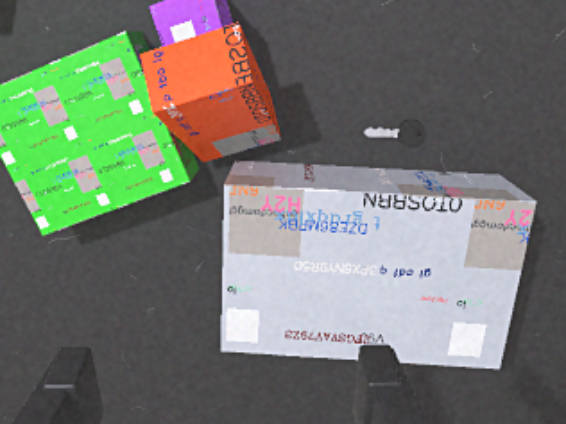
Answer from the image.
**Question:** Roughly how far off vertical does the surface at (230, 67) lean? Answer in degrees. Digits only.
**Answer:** 61

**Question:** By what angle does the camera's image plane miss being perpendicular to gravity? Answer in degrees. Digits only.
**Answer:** 17

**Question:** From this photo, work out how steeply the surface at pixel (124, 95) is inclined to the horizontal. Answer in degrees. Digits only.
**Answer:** 0

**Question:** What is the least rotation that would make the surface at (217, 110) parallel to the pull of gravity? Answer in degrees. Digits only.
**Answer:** 29

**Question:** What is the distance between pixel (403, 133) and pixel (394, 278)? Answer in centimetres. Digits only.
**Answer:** 12.3

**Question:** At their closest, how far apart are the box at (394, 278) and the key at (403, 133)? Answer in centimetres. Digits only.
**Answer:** 2.0

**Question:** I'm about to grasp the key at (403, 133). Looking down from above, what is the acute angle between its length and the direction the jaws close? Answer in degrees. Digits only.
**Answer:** 1

